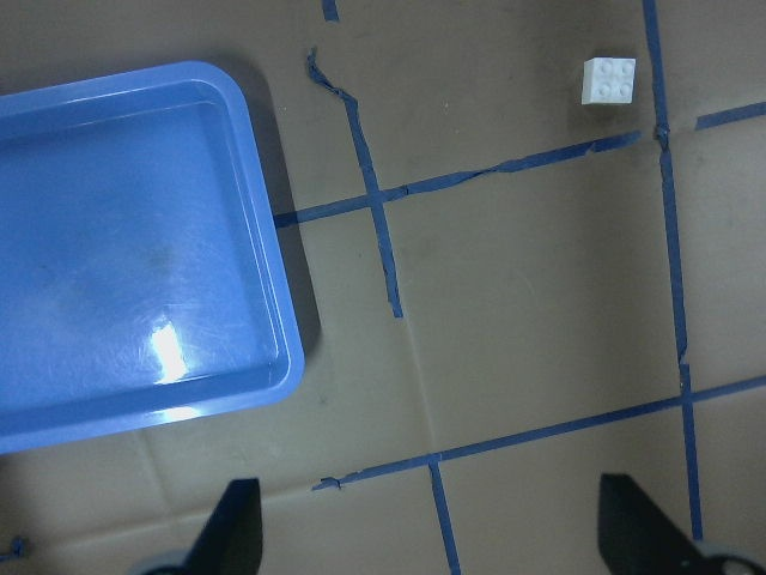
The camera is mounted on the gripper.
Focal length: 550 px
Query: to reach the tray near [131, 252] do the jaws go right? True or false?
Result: false
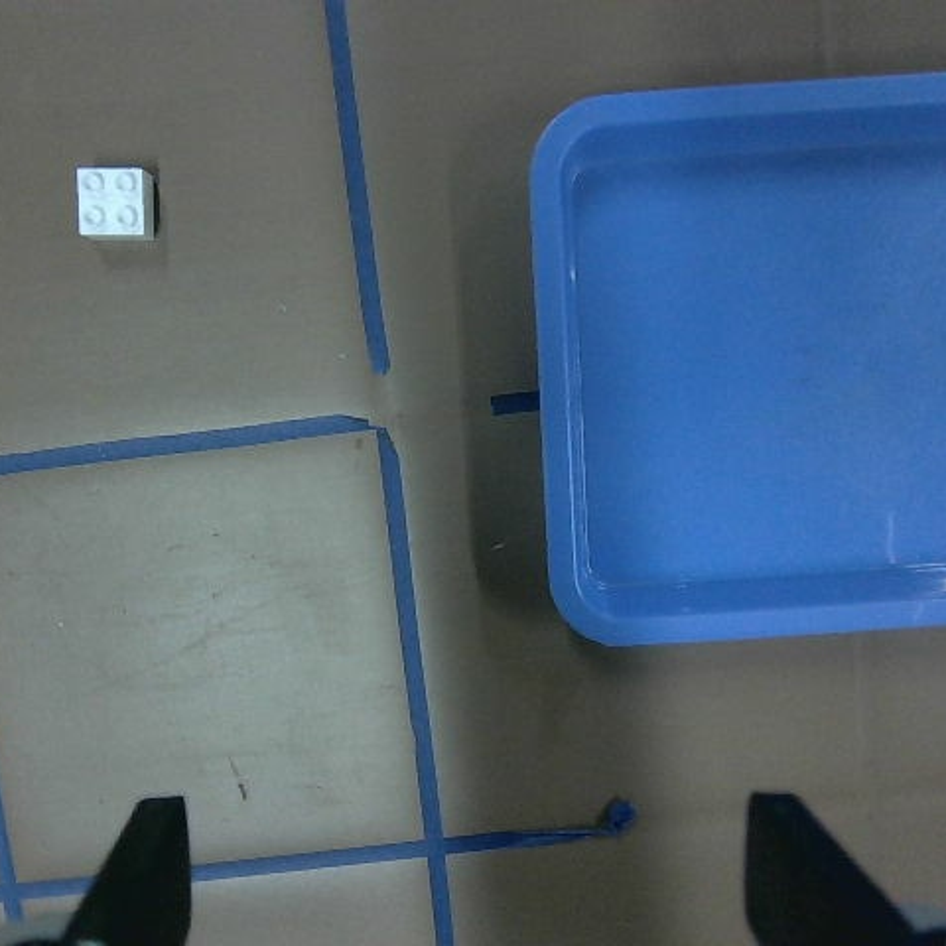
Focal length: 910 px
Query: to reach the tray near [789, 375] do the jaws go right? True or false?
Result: true
